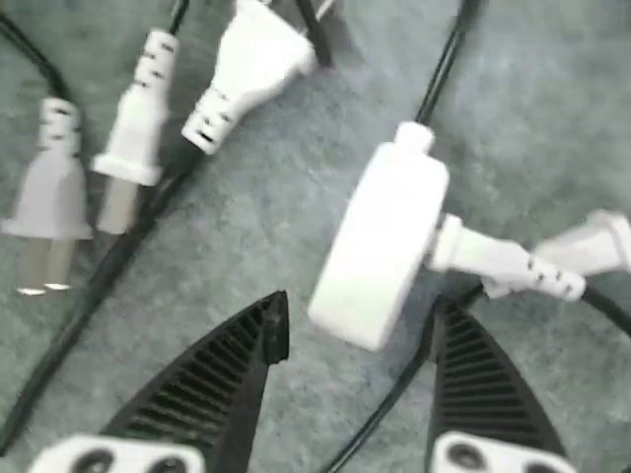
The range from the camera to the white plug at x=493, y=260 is 125 millimetres.
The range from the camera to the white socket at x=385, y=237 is 117 millimetres.
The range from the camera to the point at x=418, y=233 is 116 millimetres.
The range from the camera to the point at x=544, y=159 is 136 millimetres.
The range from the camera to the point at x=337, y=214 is 143 millimetres.
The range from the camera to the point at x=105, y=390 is 150 millimetres.
